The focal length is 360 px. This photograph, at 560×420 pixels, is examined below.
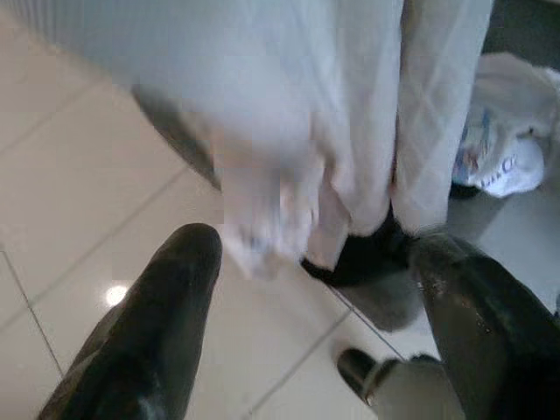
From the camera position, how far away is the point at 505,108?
1.262ft

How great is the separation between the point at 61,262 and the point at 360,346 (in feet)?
2.626

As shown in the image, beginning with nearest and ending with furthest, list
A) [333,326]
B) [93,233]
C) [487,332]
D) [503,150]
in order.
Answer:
1. [487,332]
2. [503,150]
3. [333,326]
4. [93,233]

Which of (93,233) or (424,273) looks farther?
(93,233)

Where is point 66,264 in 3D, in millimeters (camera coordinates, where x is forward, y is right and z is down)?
(945, -574, 135)

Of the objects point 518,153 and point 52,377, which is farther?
point 52,377

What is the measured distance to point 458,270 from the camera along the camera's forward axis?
78 mm

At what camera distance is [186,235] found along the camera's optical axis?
0.095m

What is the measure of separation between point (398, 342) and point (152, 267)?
0.731 meters

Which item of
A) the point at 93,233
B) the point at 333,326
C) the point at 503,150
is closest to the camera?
the point at 503,150

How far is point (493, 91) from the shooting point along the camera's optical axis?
38.6 centimetres

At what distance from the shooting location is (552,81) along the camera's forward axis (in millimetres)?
408

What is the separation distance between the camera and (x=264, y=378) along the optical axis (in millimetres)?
750

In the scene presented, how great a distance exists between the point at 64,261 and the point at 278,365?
64.3 centimetres

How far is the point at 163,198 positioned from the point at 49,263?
35.5 cm

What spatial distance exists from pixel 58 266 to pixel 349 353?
78.7 cm

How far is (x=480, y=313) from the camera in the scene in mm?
69

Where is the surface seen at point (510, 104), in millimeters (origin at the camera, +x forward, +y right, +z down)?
(388, 255, -122)

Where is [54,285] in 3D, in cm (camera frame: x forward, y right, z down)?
(92.9, -59.7, 18.8)

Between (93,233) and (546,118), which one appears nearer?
(546,118)

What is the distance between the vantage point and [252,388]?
2.457ft

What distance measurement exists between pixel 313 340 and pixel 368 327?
0.120m

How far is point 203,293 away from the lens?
83 millimetres
